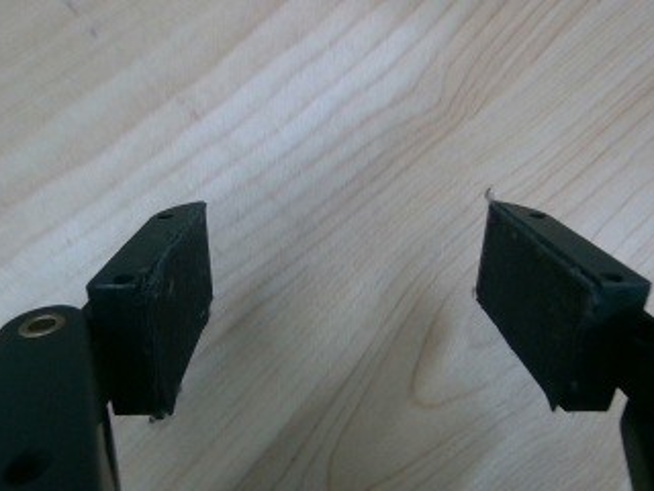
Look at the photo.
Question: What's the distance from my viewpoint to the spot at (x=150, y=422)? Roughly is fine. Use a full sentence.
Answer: By my estimate, the spot at (x=150, y=422) is 0.11m from the camera.

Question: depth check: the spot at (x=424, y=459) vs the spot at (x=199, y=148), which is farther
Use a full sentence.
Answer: Ranking the spot at (x=424, y=459) and the spot at (x=199, y=148) by depth, the farther comes out as the spot at (x=199, y=148).

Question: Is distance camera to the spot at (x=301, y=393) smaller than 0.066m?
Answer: No

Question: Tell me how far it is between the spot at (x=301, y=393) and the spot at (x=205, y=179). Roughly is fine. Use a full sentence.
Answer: distance from the spot at (x=301, y=393) to the spot at (x=205, y=179) is roughly 0.07m

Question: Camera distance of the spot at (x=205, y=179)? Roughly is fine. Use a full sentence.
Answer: The spot at (x=205, y=179) sits 0.13m from the camera.

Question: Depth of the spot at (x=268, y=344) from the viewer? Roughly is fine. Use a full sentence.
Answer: The z-distance from the camera to the spot at (x=268, y=344) is 0.12m.

